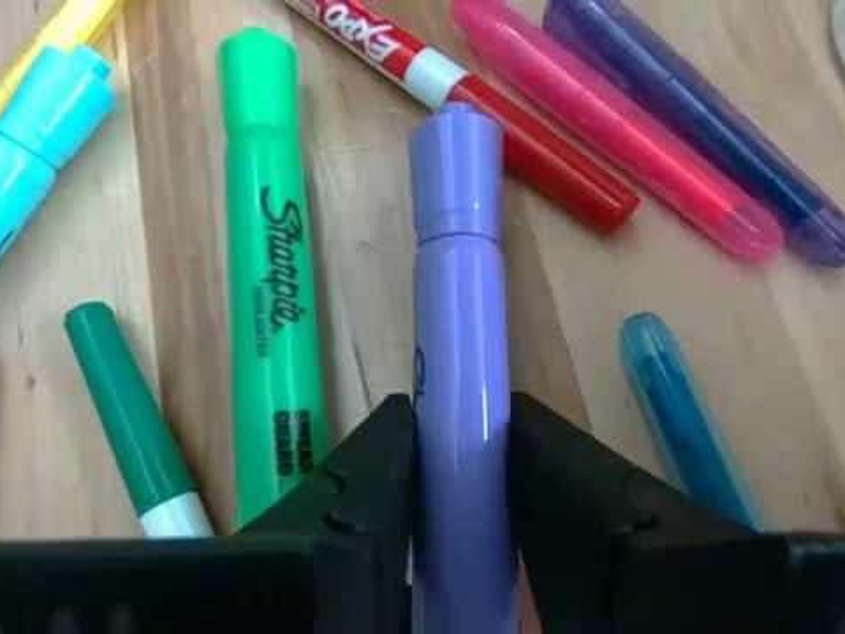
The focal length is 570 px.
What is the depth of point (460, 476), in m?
0.087
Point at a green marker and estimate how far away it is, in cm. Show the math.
Position in the image: (279, 386)
Edge pixels: (231, 277), (312, 274)
Span in pixels = √((312 − 231)² + (277 − 274)²) = 81 px
Physical span ≈ 1.6 cm
Distance from the camera = focal length × physical span ÷ span in pixels = 570 × 1.6 ÷ 81 = 11.3 cm
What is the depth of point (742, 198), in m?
0.115
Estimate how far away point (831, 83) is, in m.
0.125
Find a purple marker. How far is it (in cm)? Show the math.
Position in the image: (462, 390)
Edge pixels: (414, 368), (507, 367)
Span in pixels = √((507 − 414)² + (368 − 367)²) = 93 px
Physical span ≈ 1.5 cm
Distance from the camera = focal length × physical span ÷ span in pixels = 570 × 1.5 ÷ 93 = 9.2 cm
